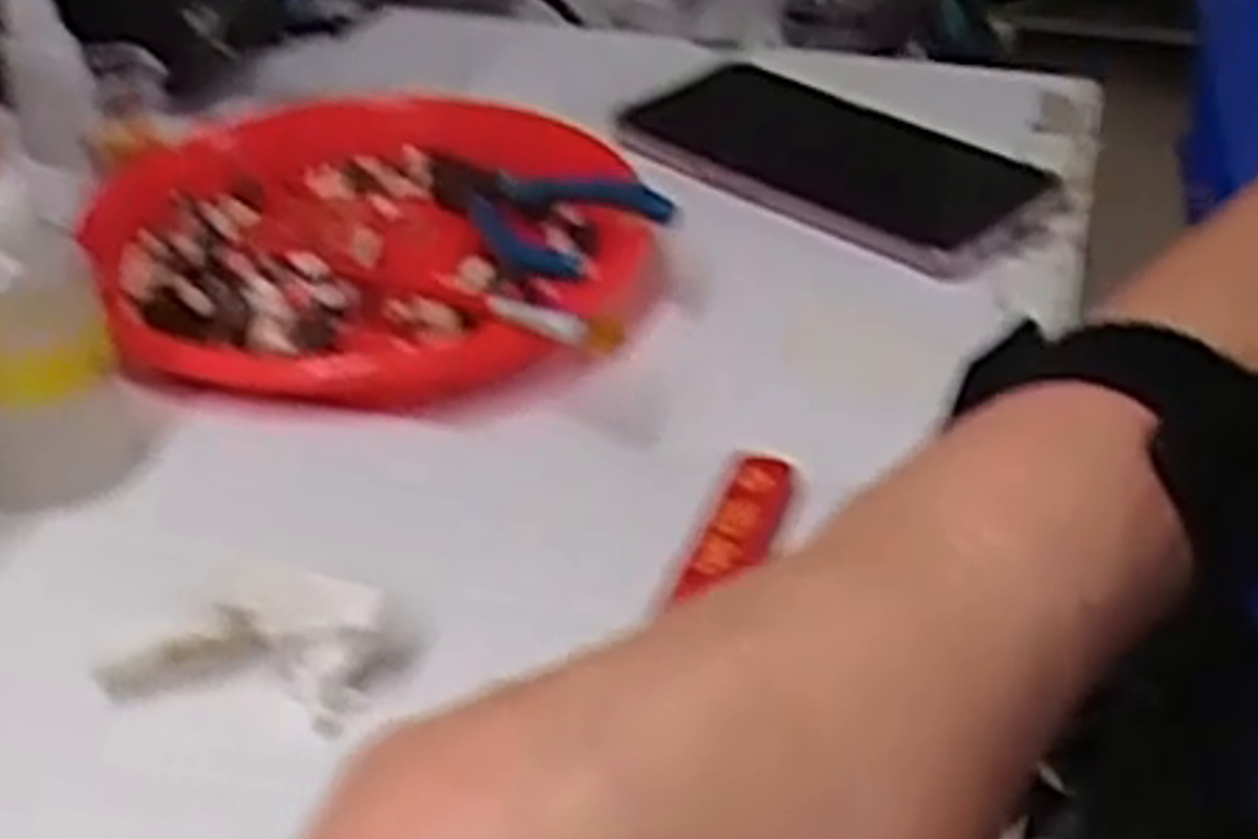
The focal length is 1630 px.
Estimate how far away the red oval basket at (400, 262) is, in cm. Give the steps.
Opposite edges: (77, 232), (663, 232)
True span across the view ≈ 19.0 cm
Span in the image = 663 - 77 = 586 px
Distance from the camera = focal length * true span / span in the image = 1630 * 19.0 / 586 = 52.8 cm
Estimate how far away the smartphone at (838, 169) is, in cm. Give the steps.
Opposite edges: (646, 98), (1024, 236)
True span across the view ≈ 15.3 cm
Span in the image = sqrt((1024 - 646)^2 + (236 - 98)^2) = 402 px
Distance from the camera = focal length * true span / span in the image = 1630 * 15.3 / 402 = 62.0 cm
